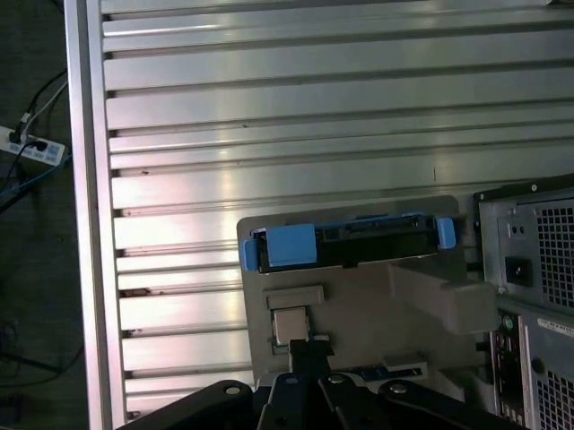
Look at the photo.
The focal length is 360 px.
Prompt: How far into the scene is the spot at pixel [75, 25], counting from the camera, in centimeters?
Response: The spot at pixel [75, 25] appears at a camera distance of 35 cm.

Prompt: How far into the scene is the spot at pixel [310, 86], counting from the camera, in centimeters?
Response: The spot at pixel [310, 86] appears at a camera distance of 36 cm.

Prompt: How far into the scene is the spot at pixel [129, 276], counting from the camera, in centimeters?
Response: The spot at pixel [129, 276] appears at a camera distance of 35 cm.

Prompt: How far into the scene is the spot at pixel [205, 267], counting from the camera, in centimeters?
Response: The spot at pixel [205, 267] appears at a camera distance of 35 cm.

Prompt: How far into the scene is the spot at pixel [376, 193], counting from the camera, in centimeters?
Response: The spot at pixel [376, 193] appears at a camera distance of 35 cm.

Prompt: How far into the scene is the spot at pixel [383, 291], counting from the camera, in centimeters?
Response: The spot at pixel [383, 291] appears at a camera distance of 34 cm.

